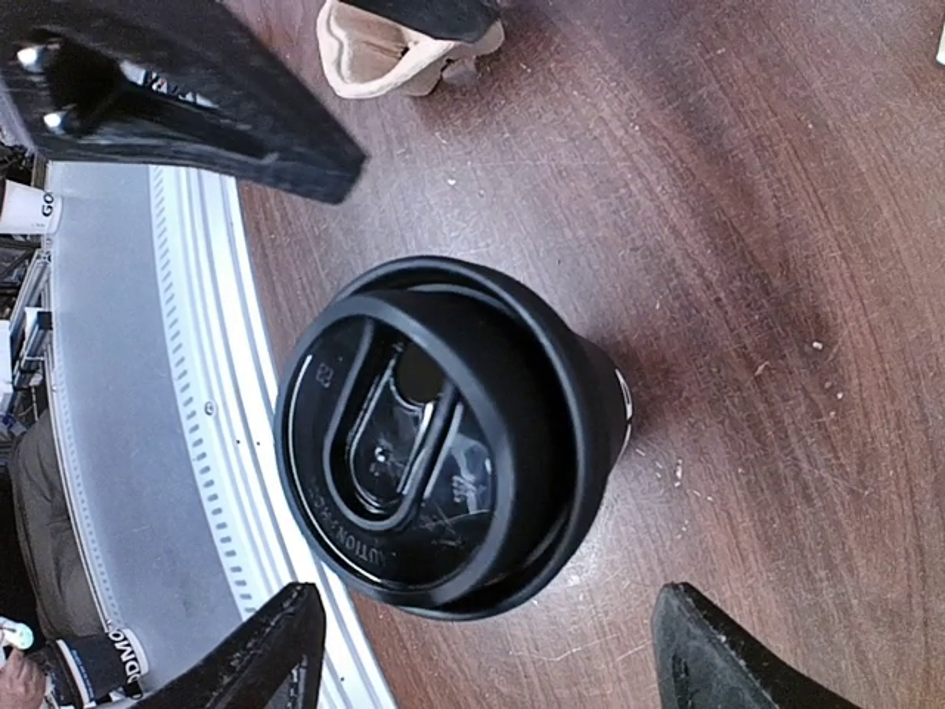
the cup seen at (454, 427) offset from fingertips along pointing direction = 2.1 centimetres.
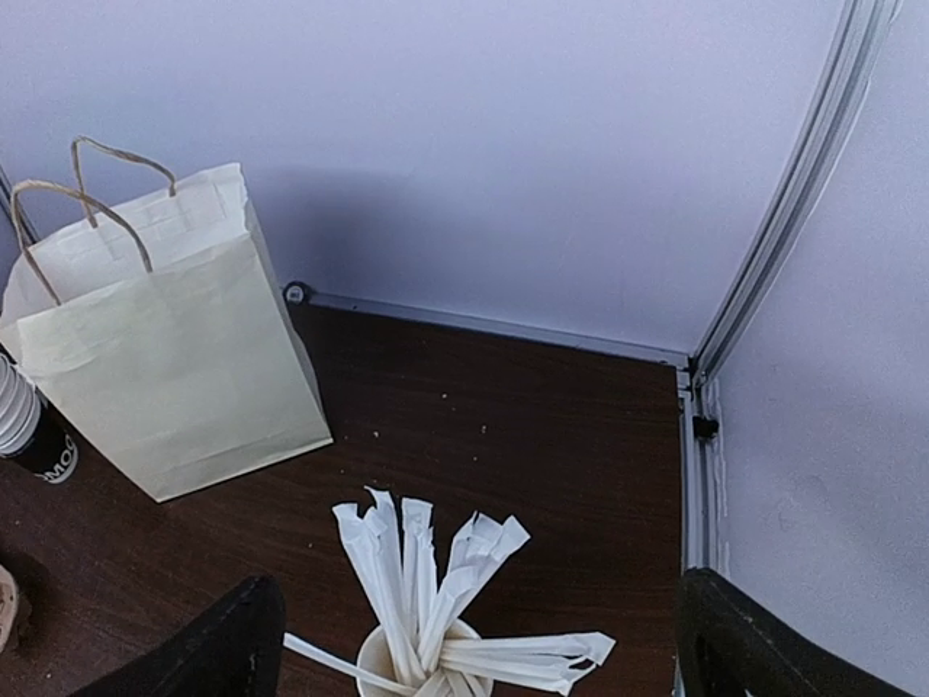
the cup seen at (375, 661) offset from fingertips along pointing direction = 10.9 centimetres.
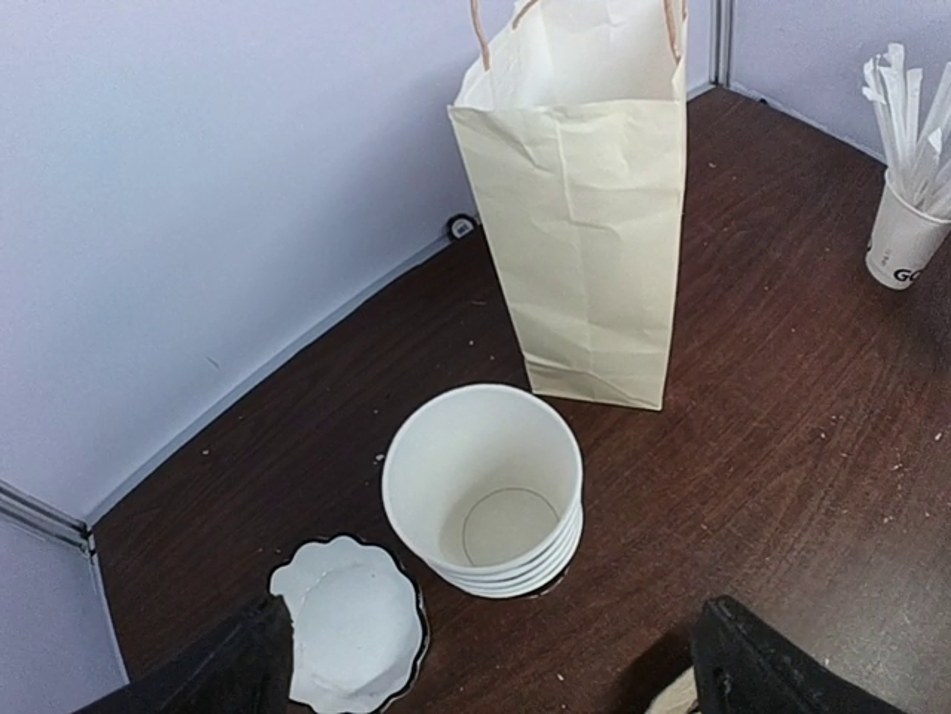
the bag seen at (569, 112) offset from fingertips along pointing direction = 16.0 centimetres.
